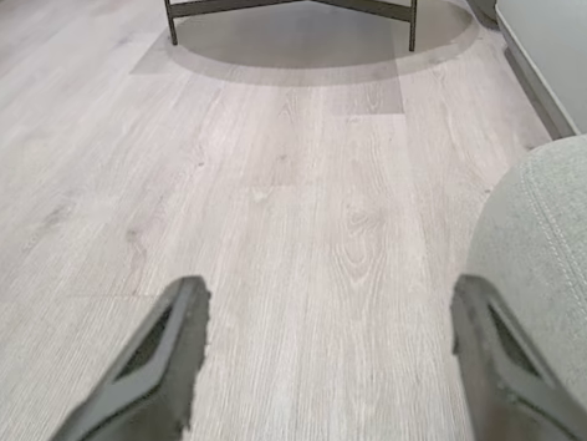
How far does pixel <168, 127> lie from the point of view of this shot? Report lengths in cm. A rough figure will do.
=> 137 cm.
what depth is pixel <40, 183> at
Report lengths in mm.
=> 1222 mm.
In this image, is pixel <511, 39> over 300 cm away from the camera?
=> No.
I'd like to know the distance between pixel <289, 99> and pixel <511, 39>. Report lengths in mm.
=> 551 mm.
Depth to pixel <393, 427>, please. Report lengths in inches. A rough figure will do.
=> 27 in.
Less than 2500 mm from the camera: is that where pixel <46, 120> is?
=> Yes.
